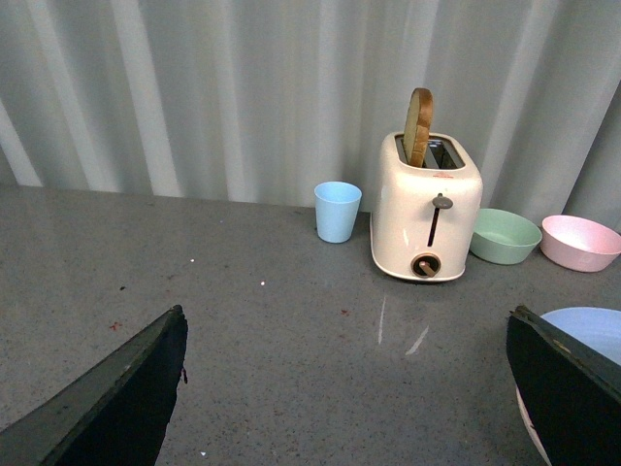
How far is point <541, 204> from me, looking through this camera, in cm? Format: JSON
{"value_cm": 69.5}
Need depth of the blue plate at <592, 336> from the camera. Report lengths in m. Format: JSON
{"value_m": 0.417}
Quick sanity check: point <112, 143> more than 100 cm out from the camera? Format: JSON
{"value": false}
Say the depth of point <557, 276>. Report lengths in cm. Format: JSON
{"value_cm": 59.4}
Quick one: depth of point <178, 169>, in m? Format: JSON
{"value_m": 0.753}
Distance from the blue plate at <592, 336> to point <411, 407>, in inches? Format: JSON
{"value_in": 8.5}
